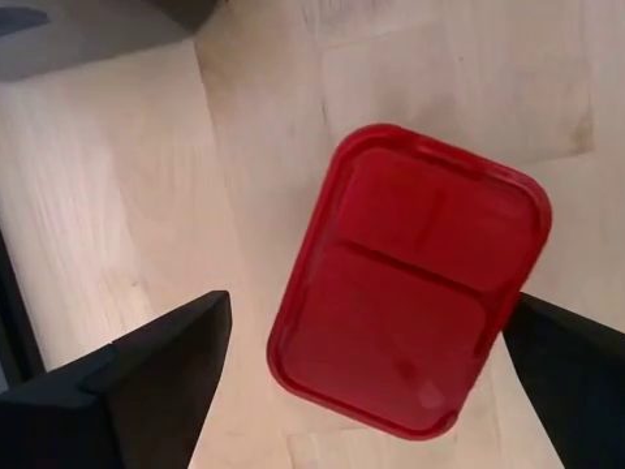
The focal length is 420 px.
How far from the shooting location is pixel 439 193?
0.088m

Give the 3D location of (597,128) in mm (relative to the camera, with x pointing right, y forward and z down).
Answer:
(103, 147, -38)

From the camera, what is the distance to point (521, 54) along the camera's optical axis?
5.82 inches

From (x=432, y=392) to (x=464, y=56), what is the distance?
0.119 m

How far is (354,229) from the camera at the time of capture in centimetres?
9.2

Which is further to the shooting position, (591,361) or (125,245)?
(125,245)

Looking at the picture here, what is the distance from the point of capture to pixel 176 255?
7.32 inches

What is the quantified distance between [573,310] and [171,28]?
189 mm

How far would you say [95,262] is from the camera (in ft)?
0.634

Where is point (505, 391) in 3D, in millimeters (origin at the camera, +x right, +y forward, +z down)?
(80, 170, 65)

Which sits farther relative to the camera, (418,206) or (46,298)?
(46,298)

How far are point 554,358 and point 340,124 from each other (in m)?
0.112

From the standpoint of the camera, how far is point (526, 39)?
0.147 m

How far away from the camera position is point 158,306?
19.2 cm

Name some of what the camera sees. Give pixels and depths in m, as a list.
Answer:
- red lid (413, 282): 0.093 m

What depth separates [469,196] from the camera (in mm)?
87

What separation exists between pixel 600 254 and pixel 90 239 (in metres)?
0.212
